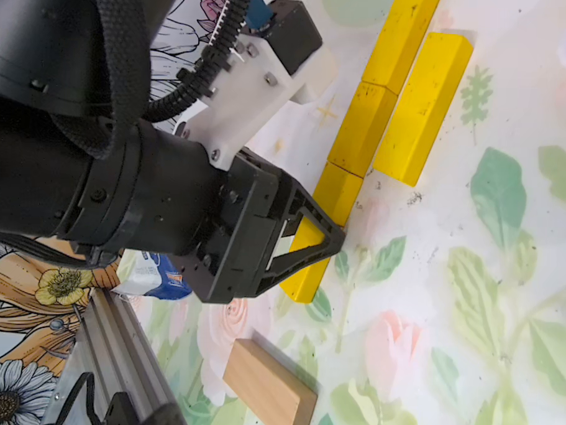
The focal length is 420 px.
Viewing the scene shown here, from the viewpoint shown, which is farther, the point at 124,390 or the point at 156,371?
the point at 124,390

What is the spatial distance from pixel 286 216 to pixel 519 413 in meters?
0.148

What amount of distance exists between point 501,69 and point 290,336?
221 mm

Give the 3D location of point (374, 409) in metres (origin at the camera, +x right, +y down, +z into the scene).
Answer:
(0.055, 0.105, 0.242)

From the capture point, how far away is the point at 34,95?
164 millimetres

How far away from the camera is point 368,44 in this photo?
0.316m

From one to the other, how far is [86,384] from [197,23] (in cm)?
44.1

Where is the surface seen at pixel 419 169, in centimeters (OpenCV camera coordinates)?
(8.7, -2.5, 25.2)

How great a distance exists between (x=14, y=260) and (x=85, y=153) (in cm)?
52.2

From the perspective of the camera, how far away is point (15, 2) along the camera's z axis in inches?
5.84

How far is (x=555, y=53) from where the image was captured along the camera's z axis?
19.0cm

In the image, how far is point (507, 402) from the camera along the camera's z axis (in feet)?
0.592

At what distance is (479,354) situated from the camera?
197 mm

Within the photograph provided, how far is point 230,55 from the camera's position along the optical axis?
23.7 cm

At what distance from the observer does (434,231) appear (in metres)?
0.231

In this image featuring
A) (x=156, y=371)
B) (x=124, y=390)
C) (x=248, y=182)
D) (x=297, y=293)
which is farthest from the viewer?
(x=124, y=390)

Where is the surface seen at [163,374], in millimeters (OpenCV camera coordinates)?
(-107, 144, 459)

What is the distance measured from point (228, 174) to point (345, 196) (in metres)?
0.087

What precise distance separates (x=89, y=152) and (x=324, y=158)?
173 mm

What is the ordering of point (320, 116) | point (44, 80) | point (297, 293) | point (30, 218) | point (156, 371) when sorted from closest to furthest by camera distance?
point (44, 80)
point (30, 218)
point (297, 293)
point (320, 116)
point (156, 371)

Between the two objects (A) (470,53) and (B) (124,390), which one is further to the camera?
(B) (124,390)

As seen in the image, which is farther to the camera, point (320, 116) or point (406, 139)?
point (320, 116)

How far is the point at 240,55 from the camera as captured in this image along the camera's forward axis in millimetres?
235
